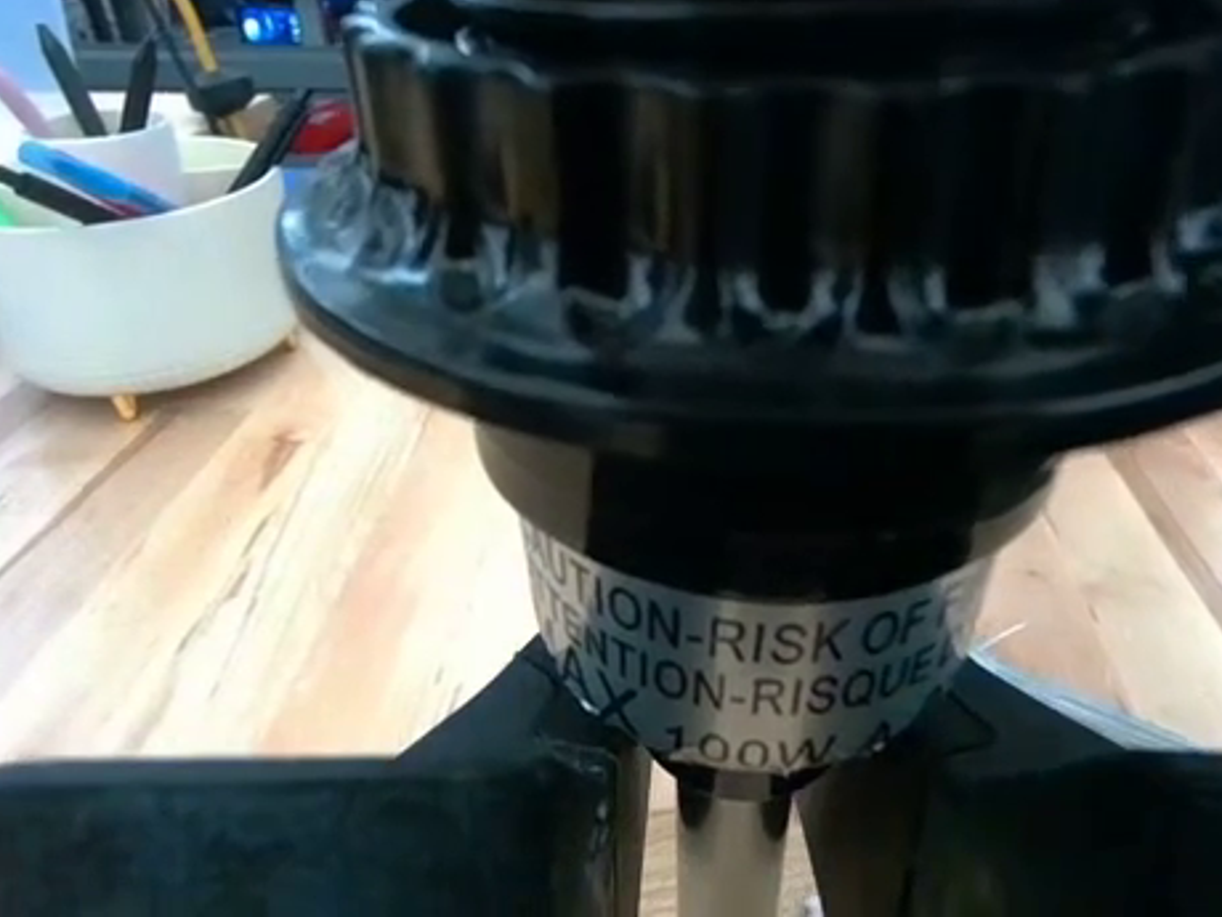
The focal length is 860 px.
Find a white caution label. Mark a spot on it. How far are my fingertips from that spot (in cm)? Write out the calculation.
Where the fingertips would meet: pixel (721, 594), depth ≈ 11.0 cm
White caution label: pixel (755, 687), depth ≈ 6.2 cm
Forward = object depth − fingertip depth = 6.2 − 11.0 = -4.8 cm
Right of the fingertips ≈ -0.2 cm
Down from the fingertips ≈ -0.2 cm
Straight-line distance = √(forward² + right² + down²) = √((-4.8)² + (-0.2)² + (-0.2)²) = 4.8 cm
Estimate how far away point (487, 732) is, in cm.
6.2
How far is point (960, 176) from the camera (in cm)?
4.5
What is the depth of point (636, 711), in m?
0.063
